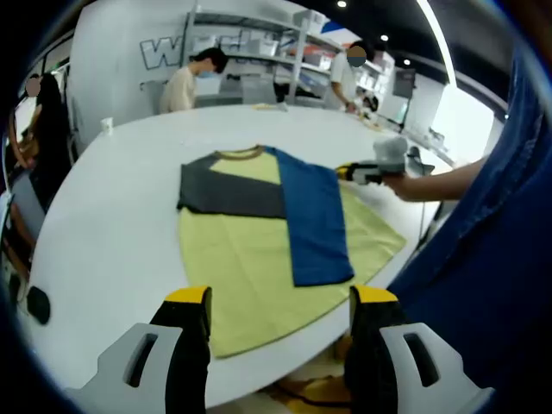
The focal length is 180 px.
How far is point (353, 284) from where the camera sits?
0.230 m

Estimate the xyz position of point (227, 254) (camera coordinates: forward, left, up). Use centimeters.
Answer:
(23.7, 7.3, -6.5)

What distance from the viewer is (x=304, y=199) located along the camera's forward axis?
0.352 meters

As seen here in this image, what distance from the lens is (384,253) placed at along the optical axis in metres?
0.281

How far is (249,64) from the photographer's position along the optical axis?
7.269ft

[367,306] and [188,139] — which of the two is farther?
[188,139]

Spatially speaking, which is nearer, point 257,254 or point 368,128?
point 257,254

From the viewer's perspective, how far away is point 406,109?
159.6cm

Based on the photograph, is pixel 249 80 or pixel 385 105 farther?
pixel 385 105

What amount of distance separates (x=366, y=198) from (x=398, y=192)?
8.4 centimetres

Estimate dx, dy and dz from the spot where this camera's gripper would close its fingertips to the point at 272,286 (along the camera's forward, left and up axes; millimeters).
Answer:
(89, 8, -48)

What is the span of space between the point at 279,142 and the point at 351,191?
29.9 centimetres

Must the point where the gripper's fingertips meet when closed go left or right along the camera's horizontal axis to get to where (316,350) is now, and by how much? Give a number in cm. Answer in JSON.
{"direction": "right", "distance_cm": 4.4}

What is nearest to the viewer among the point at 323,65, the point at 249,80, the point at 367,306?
the point at 367,306

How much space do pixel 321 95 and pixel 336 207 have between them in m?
3.299

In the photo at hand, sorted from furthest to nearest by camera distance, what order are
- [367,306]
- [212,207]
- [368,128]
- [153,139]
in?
1. [368,128]
2. [153,139]
3. [212,207]
4. [367,306]

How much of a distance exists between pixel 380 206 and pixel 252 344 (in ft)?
1.287

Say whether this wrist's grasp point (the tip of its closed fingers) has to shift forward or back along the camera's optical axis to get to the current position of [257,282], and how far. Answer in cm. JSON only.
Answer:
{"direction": "forward", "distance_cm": 9.1}

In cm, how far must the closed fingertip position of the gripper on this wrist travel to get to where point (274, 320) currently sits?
9.6

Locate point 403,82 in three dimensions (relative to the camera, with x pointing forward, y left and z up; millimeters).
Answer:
(1375, -1405, 1434)

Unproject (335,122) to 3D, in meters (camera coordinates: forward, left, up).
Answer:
(1.084, -0.366, 0.565)

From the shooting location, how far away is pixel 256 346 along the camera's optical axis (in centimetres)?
15.3

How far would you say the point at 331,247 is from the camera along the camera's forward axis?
27.1 centimetres

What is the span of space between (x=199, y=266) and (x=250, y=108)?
1.056 meters

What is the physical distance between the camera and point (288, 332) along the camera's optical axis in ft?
0.560

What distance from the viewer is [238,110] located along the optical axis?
91.7 cm

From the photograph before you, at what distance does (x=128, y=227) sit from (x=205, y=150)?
1.032ft
